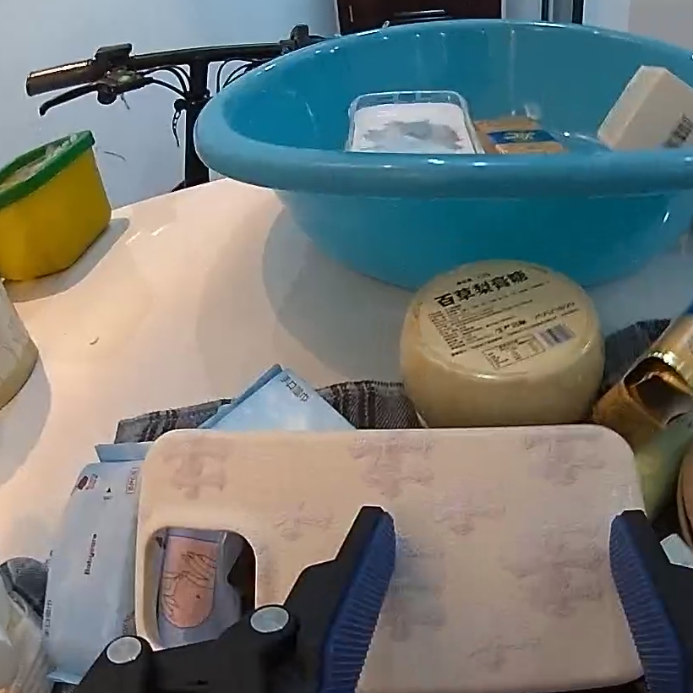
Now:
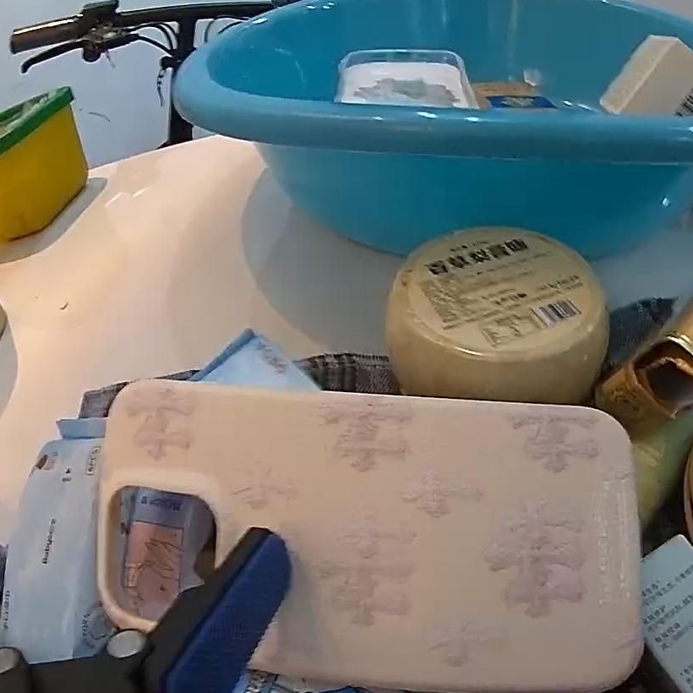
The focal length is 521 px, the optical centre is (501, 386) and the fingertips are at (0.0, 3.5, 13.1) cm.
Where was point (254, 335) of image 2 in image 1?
[281, 370]
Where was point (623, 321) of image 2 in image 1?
[620, 342]
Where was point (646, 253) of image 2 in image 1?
[643, 277]
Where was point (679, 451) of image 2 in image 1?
[673, 459]
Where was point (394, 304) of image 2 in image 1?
[406, 334]
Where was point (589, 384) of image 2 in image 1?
[586, 402]
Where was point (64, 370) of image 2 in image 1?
[97, 401]
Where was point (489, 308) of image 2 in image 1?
[492, 335]
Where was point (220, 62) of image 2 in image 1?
[235, 111]
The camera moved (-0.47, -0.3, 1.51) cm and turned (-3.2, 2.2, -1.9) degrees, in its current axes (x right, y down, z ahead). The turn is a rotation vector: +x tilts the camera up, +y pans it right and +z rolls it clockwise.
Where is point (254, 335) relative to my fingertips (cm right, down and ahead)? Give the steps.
In image 1: (281, 370)
Lens distortion: too large to triangulate
Estimated depth ~ 14.3 cm
Right of the camera ~ -7.4 cm
Down from the camera ~ -1.5 cm
Offset = (right, down, depth) - fingertips = (-7.4, -1.5, 14.3) - (0.0, 3.5, 13.1) = (-7.4, -5.0, 1.2) cm
If I closed now, would that point be between the fingertips? no
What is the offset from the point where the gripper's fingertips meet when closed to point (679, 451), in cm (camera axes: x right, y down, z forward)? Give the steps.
In image 1: (673, 459)
Lens distortion: small
Without the rotation = (673, 459) rotated by (3.2, -2.2, 1.9) degrees = (648, 434)
Parallax in x = 648 - 679 = -31 px
Pixels from centre = 648 - 501 = 147 px
Depth = (focal length * move right - pixels from centre * move ahead) / parallax = (521 * (-0.47) - 147 * 1.51) / (-31) = (-244.87 - 221.97) / (-31) = -466.84 / (-31) = 15.1 cm
Right of the camera ~ 5.4 cm
Down from the camera ~ 2.0 cm
Offset = (right, down, depth) - fingertips = (5.4, 2.0, 15.1) - (0.0, 3.5, 13.1) = (5.4, -1.5, 2.0) cm
If I closed now, would that point be between the fingertips? no
